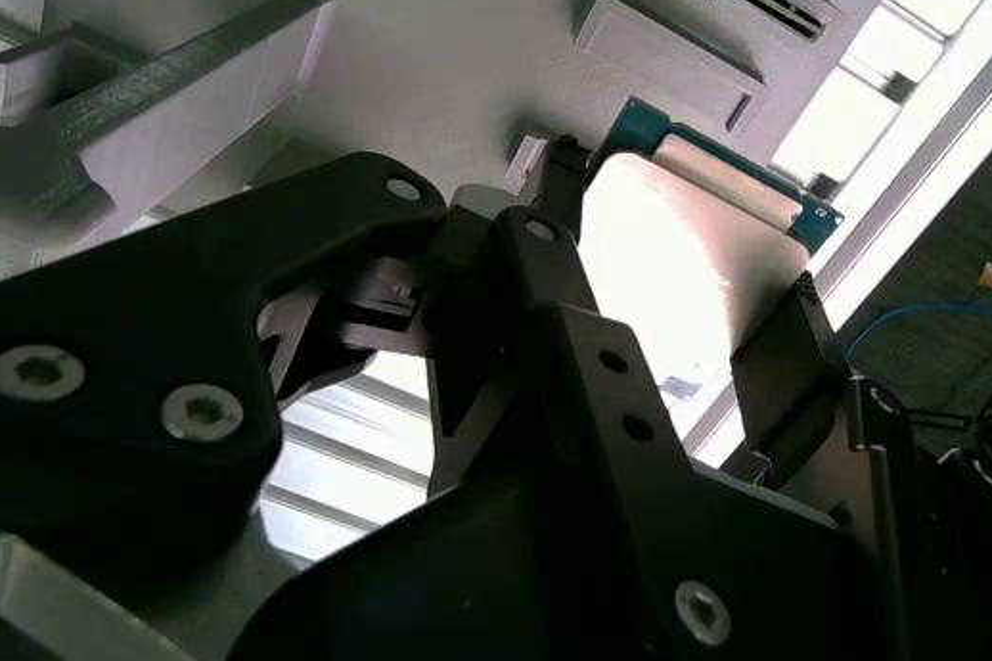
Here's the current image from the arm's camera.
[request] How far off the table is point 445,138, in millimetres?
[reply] 0 mm
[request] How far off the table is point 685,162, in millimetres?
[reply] 102 mm
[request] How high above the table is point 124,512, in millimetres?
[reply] 192 mm
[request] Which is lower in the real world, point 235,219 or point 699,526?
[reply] point 235,219
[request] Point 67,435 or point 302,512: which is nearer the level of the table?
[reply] point 302,512
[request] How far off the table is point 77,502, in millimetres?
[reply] 192 mm
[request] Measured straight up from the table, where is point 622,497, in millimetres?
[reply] 185 mm
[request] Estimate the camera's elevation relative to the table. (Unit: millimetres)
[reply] 232 mm
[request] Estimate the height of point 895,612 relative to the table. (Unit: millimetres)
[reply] 188 mm
